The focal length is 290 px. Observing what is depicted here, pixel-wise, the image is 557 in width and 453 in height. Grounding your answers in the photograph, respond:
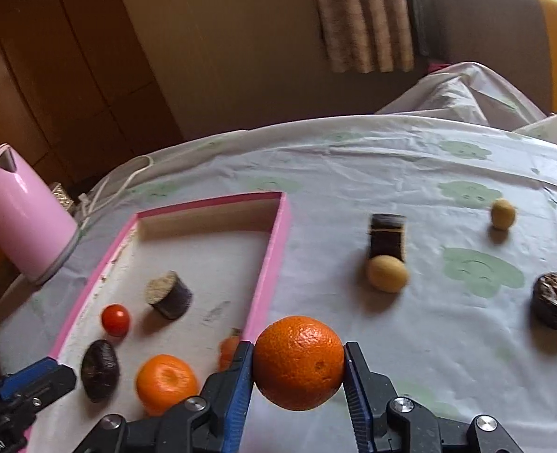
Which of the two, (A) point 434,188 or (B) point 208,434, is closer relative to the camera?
(B) point 208,434

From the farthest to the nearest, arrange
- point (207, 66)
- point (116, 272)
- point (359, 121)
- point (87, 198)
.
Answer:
point (207, 66), point (87, 198), point (359, 121), point (116, 272)

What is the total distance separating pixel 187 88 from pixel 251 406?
168.9 centimetres

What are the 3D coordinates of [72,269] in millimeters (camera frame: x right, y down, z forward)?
(-311, 50, 350)

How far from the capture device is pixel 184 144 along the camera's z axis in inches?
21.07

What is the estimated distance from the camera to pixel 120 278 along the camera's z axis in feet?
0.913

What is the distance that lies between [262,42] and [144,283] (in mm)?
1256

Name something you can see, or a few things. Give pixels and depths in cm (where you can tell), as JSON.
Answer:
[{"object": "dark round fruit", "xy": [556, 300]}, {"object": "pink tray", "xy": [270, 265], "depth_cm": 20.5}]

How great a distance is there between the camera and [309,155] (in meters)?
0.357

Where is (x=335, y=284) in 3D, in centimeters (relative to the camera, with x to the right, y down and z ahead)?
(4.1, 4.2, 20.3)

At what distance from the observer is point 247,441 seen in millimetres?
130

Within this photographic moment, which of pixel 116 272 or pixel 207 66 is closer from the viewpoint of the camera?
pixel 116 272

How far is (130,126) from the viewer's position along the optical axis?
1376mm

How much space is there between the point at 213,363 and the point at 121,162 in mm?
1485

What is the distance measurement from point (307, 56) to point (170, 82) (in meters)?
0.855

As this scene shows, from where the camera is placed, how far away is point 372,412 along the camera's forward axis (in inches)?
2.60

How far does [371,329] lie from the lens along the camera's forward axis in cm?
16.7

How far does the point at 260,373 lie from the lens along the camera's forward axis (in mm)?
97
